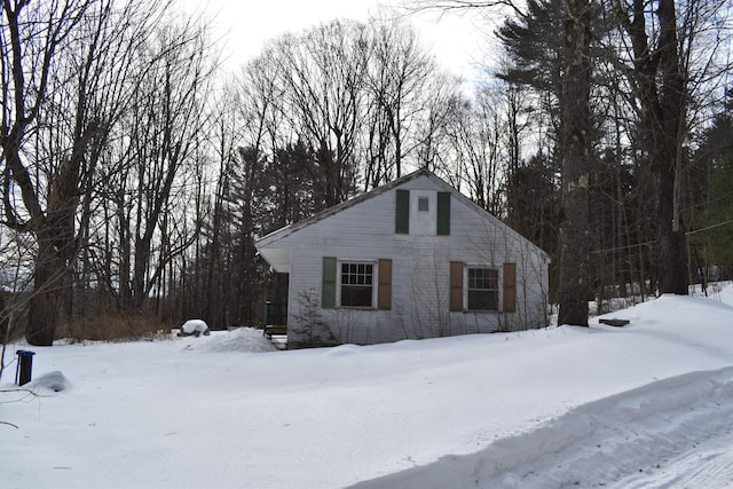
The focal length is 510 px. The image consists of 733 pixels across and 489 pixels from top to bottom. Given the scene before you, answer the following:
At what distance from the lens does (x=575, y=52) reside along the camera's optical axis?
8.61 m

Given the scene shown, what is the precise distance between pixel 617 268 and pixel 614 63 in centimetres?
1848

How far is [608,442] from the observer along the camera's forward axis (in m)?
3.96

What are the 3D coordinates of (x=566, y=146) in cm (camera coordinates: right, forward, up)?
(344, 873, 170)

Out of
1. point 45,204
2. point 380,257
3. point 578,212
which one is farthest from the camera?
point 380,257

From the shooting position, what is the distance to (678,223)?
1062cm

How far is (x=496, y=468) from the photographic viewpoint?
3.40 m

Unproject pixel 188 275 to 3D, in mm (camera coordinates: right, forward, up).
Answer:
(-11294, 32156, -1961)

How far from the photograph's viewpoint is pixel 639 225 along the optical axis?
25281 mm

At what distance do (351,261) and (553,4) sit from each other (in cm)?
756

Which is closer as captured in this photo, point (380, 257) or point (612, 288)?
point (380, 257)

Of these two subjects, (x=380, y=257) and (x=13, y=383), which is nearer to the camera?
(x=13, y=383)

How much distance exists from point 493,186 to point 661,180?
1624cm

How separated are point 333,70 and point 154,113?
13.0 meters

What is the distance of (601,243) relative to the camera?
2617cm

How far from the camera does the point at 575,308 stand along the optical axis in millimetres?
8500

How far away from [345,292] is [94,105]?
755 centimetres

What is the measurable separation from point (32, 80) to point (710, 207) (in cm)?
2478

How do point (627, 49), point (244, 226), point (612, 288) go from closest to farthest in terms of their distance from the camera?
point (627, 49) → point (612, 288) → point (244, 226)

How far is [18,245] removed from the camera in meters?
3.58

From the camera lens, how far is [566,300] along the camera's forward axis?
8.60m

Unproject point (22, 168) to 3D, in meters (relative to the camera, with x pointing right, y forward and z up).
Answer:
(-2.96, 4.36, 0.65)

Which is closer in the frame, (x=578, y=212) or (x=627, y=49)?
(x=578, y=212)
